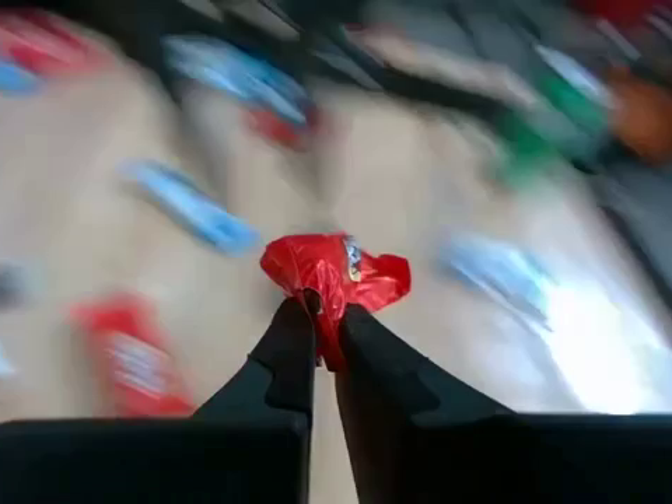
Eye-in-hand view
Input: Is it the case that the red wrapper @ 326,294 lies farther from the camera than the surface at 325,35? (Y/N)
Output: N
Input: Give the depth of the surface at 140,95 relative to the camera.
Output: about 413 millimetres
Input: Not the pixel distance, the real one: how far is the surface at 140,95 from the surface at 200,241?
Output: about 190 millimetres
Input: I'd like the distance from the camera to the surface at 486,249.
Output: about 394 millimetres
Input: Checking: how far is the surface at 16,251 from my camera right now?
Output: about 265 millimetres
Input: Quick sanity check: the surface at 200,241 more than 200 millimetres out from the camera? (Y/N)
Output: Y
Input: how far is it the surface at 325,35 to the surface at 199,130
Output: about 246 millimetres
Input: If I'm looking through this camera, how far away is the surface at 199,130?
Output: about 405 millimetres
